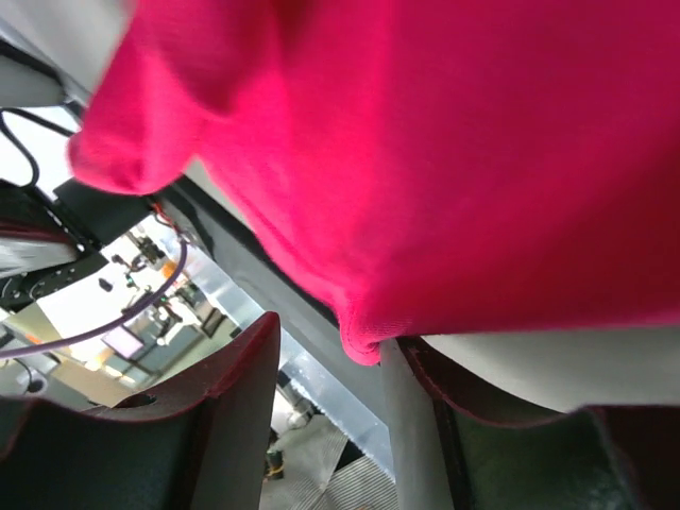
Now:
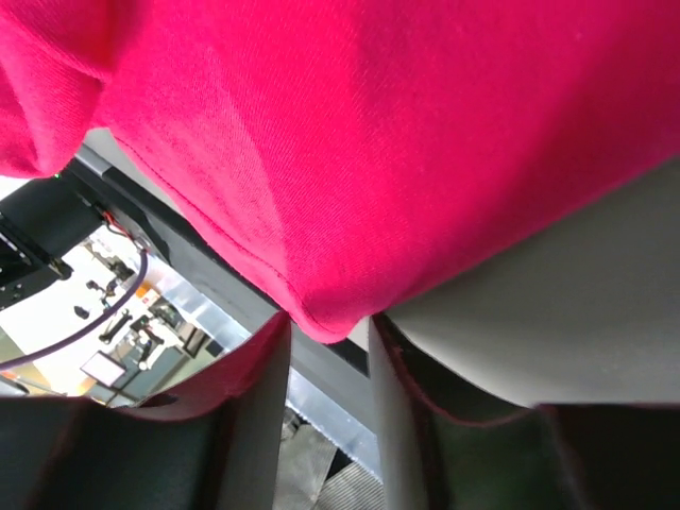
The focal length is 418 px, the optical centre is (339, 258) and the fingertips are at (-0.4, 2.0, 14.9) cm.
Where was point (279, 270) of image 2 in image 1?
[348, 294]
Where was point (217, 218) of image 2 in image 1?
[292, 239]
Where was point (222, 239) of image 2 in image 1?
[292, 257]
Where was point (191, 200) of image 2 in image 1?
[268, 219]
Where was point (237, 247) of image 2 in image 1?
[308, 267]
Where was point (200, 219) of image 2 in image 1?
[271, 236]
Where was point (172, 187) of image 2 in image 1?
[250, 204]
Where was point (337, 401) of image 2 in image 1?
[355, 393]
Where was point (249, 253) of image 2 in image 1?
[320, 274]
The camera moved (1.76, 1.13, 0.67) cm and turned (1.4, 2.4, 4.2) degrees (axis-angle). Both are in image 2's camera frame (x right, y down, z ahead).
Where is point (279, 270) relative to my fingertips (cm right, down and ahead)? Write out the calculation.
Same point in image 1: (348, 294)
Lens distortion: small
With the camera's turn undone = (348, 294) rotated by (-1.4, -2.4, -4.2) degrees = (333, 304)
Parallax in x = 333 − 279 = 54 px
Pixels from centre = 333 − 339 = -6 px
Depth = (focal length × move right − pixels from centre × move ahead) ÷ parallax = (418 × 1.76 − (-6) × 0.67) ÷ 54 = (735.68 − (-4.02)) ÷ 54 = 739.7 ÷ 54 = 13.7 cm
Right of the camera = (x − centre x) × depth ÷ focal length = (279 − 339) × 13.7 ÷ 418 = -2.0 cm
Down from the camera = (y − centre y) × depth ÷ focal length = (270 − 258) × 13.7 ÷ 418 = 0.4 cm
Offset = (right, down, depth) − fingertips = (-2.0, 0.4, 13.7) − (-0.4, 2.0, 14.9) = (-1.6, -1.6, -1.2) cm
Would closing now pinch that exact spot? no
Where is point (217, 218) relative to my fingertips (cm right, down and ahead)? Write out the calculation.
Same point in image 1: (292, 239)
Lens distortion: small
With the camera's turn undone = (292, 239) rotated by (-1.4, -2.4, -4.2) degrees = (273, 253)
Parallax in x = 273 − 217 = 56 px
Pixels from centre = 273 − 339 = -66 px
Depth = (focal length × move right − pixels from centre × move ahead) ÷ parallax = (418 × 1.76 − (-66) × 0.67) ÷ 56 = (735.68 − (-44.22)) ÷ 56 = 779.9 ÷ 56 = 13.9 cm
Right of the camera = (x − centre x) × depth ÷ focal length = (217 − 339) × 13.9 ÷ 418 = -4.1 cm
Down from the camera = (y − centre y) × depth ÷ focal length = (218 − 258) × 13.9 ÷ 418 = -1.3 cm
Offset = (right, down, depth) − fingertips = (-4.1, -1.3, 13.9) − (-0.4, 2.0, 14.9) = (-3.7, -3.3, -1.0) cm
Would closing now pinch that exact spot? no
